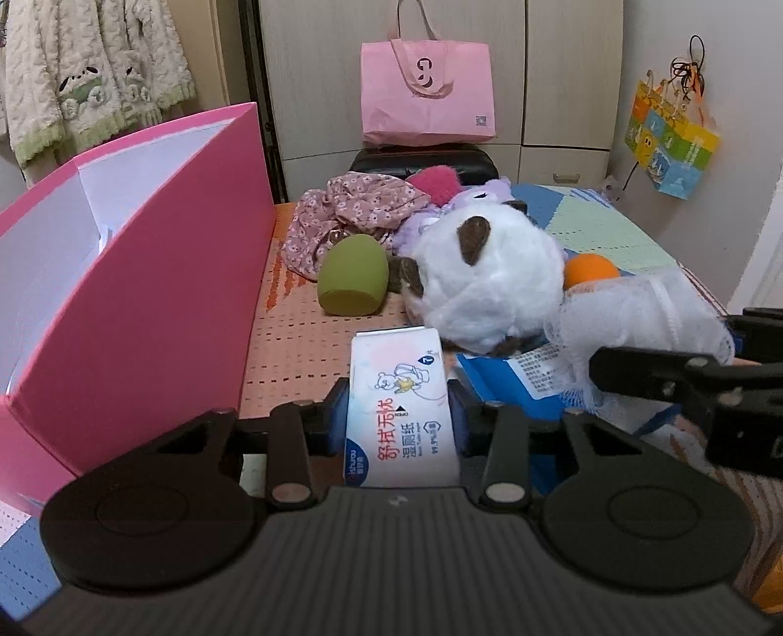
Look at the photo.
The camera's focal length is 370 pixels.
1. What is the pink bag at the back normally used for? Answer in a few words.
Carrying shopping or other items
2. How much is the width of the green foam egg seen at [350, 277]? [metres] Number only.
0.040
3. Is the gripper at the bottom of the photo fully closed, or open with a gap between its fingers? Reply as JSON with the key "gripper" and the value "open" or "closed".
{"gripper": "open"}
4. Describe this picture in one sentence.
A black gripper holds a small white packet with red Chinese writing above a table with a pink box on the left and a plush toy, a floral cloth and other small items behind.
